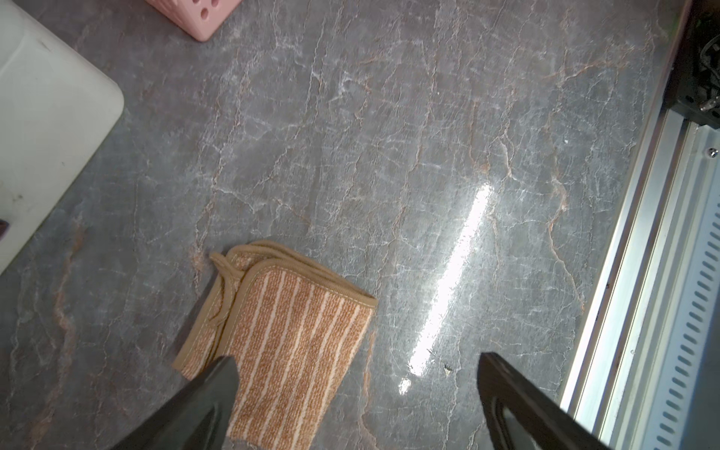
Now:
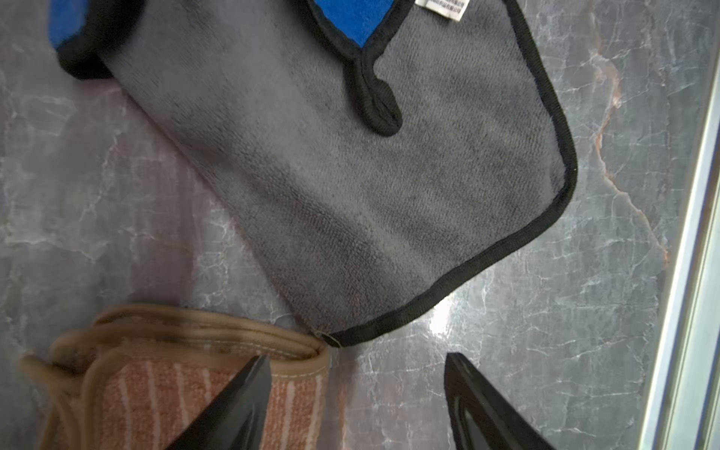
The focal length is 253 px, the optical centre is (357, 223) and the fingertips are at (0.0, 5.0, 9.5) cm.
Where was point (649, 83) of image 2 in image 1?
[583, 203]
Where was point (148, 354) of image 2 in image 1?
[287, 268]
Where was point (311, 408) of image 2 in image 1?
[362, 328]
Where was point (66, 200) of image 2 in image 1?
[250, 174]
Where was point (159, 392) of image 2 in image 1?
[282, 292]
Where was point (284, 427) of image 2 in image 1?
[343, 335]
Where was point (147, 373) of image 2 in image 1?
[281, 278]
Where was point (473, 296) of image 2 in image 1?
[463, 297]
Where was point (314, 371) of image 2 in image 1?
[370, 305]
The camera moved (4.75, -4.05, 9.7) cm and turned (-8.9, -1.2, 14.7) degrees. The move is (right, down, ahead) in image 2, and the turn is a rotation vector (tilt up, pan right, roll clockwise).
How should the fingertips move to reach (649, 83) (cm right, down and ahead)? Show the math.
Same point in image 1: (583, 203)
Lens distortion: small
Without the rotation = (583, 203) rotated by (8.9, 1.2, -14.7) degrees = (584, 100)
Shift in x = 584 - 649 = -65 px
Pixels from centre = 584 - 357 = 227 px
Depth = (focal length · move right - pixels from centre · move ahead) / shift = (253 · 4.75 - 227 · 9.7) / (-65) = (1201.75 - 2201.9) / (-65) = -1000.15 / (-65) = 15.4 cm
Right of the camera ≈ 17.9 cm
Down from the camera ≈ -8.0 cm
Offset = (right, down, depth) - fingertips = (17.9, -8.0, 15.4) - (0.0, 5.0, 9.5) = (17.9, -13.0, 5.9) cm
Would the fingertips close on that exact spot? no
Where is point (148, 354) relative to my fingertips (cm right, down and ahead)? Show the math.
Same point in image 1: (287, 268)
Lens distortion: small
Without the rotation = (287, 268) rotated by (8.9, 1.2, -14.7) degrees = (302, 244)
Shift in x = 302 - 148 = 154 px
Pixels from centre = 302 - 357 = -55 px
Depth = (focal length · move right - pixels from centre · move ahead) / shift = (253 · 4.75 - (-55) · 9.7) / 154 = (1201.75 - (-533.5)) / 154 = 1735.25 / 154 = 11.3 cm
Right of the camera ≈ -9.4 cm
Down from the camera ≈ 5.5 cm
Offset = (right, down, depth) - fingertips = (-9.4, 5.5, 11.3) - (0.0, 5.0, 9.5) = (-9.4, 0.5, 1.8) cm
Would the fingertips close on that exact spot? no
